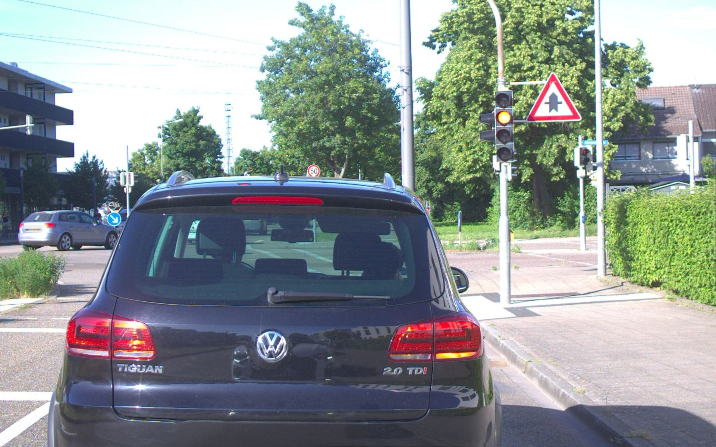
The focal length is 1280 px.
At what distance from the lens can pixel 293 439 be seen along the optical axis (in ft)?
15.3

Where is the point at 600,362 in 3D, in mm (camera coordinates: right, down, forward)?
(2295, 1336, 11987)

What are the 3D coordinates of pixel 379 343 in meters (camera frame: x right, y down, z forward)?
(0.09, 0.45, 4.67)

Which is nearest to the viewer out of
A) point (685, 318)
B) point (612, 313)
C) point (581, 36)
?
point (685, 318)

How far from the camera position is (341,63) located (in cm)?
6551

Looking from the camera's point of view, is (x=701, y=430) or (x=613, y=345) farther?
(x=613, y=345)

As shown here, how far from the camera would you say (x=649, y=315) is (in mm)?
16738

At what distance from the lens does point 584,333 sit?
1449 cm

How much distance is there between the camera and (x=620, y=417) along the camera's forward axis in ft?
28.9

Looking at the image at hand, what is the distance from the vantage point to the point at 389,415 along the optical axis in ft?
15.1

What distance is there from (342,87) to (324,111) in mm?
1913

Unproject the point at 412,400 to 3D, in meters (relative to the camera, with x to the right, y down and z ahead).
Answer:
(0.21, 0.67, 4.70)

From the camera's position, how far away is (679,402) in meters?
9.45

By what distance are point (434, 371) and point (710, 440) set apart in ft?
12.2

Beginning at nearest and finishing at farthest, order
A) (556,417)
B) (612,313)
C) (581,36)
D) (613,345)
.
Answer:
1. (556,417)
2. (613,345)
3. (612,313)
4. (581,36)

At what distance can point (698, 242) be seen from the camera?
1779 cm

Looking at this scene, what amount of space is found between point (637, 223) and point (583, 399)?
12.3 metres

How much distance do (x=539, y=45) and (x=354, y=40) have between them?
58.4 ft

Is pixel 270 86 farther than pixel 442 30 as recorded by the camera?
Yes

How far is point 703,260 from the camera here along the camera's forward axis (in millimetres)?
17218

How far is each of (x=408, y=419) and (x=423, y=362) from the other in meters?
0.23

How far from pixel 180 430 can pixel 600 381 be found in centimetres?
656

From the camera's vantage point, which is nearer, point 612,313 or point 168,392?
point 168,392
